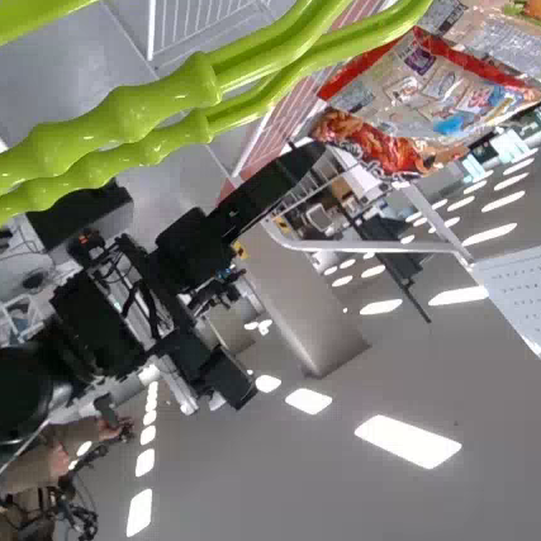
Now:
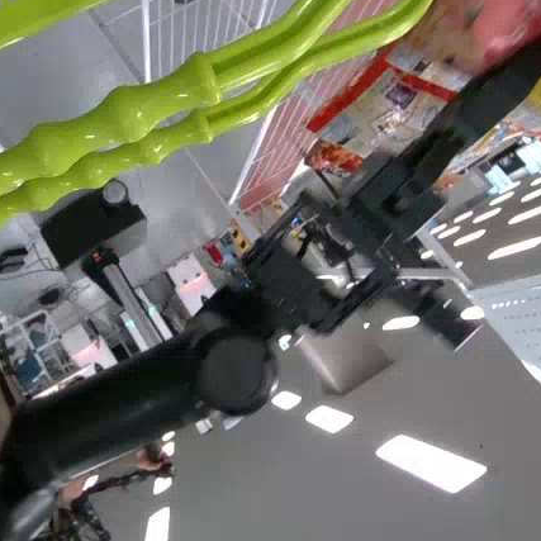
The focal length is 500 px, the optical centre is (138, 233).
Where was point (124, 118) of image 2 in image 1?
moved
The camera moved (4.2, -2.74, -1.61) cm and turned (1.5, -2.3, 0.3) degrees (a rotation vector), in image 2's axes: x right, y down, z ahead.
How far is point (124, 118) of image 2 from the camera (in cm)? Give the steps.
Match in image 1: it moved, so can't triangulate
Estimated depth ≈ 13.5 cm
